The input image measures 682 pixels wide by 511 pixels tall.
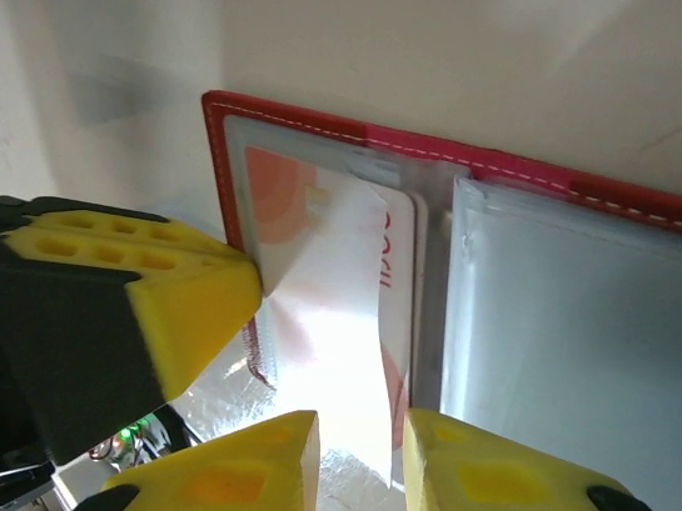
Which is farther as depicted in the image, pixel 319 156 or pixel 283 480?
pixel 319 156

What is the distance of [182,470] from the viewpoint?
0.223 feet

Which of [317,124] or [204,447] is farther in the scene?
[317,124]

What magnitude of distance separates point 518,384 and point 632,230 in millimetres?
36

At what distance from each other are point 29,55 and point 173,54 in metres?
0.152

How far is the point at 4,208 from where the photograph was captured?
142 millimetres

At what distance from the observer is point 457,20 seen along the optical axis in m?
0.079

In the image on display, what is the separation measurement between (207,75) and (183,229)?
4.8 centimetres

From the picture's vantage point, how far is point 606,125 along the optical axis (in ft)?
0.227

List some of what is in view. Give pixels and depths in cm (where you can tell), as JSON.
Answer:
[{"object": "open card holder", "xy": [608, 189], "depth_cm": 7.1}, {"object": "clear sleeve", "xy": [583, 335]}]

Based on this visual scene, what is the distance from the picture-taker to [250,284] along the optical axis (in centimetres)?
14.4

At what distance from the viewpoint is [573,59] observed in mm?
69

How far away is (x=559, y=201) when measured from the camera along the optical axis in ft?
0.243

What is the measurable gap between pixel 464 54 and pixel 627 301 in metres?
0.047

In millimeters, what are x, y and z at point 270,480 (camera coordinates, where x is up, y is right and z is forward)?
(-30, -9, 66)

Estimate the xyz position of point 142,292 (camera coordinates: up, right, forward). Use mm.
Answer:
(-9, -47, 117)

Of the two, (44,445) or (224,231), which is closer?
(44,445)

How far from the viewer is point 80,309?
0.116 m
